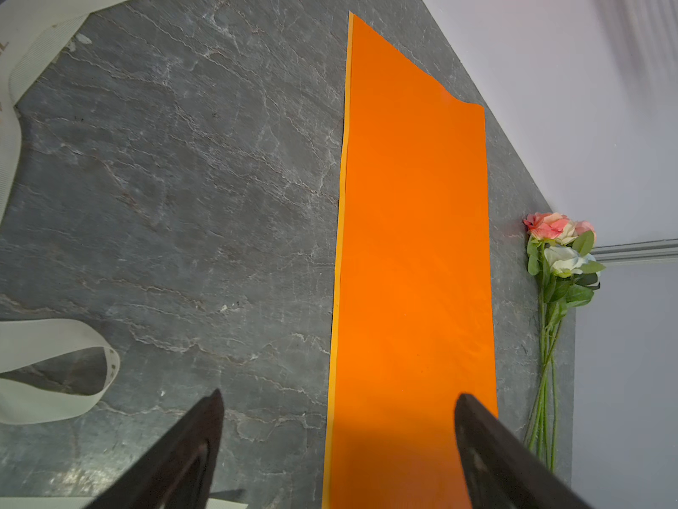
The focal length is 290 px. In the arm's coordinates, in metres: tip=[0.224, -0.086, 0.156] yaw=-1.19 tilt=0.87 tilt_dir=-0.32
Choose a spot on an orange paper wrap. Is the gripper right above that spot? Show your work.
Orange paper wrap: at (412, 264)
Going straight down, the gripper lands at: (205, 353)
Error right in the picture ~ 0.236 m
Error up in the picture ~ 0.075 m
Picture right, in the arm's axes = (cos(yaw), sin(yaw)) = (cos(-1.19), sin(-1.19)) = (0.372, -0.928)
Picture up, in the arm's axes = (-sin(yaw), cos(yaw)) = (0.928, 0.372)
Move = error right * picture right + error up * picture up = 0.236 * (0.372, -0.928) + 0.075 * (0.928, 0.372) = (0.157, -0.191) m
New position = tip + move = (0.224, -0.086) + (0.157, -0.191) = (0.381, -0.277) m
Length of the move = sqrt(0.157**2 + (-0.191)**2) = 0.247 m
Lined up (within 0.02 m)? 0.247 >= 0.02, so no
